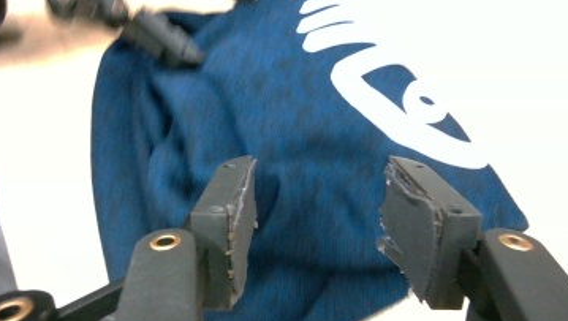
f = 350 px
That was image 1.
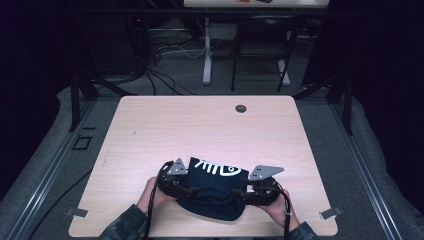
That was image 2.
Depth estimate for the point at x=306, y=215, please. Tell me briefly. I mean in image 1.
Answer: Depth: 15.3 centimetres.
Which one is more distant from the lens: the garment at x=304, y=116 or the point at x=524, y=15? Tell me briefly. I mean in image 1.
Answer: Probably the point at x=524, y=15.
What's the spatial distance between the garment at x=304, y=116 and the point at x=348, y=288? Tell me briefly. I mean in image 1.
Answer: My estimate is 8.0 centimetres.
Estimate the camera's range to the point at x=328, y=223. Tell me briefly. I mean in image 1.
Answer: 15.2 centimetres or so.
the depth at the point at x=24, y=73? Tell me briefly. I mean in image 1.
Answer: Close to 25.0 centimetres.
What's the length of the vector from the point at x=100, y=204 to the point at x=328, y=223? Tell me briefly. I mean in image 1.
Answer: ~11.7 centimetres
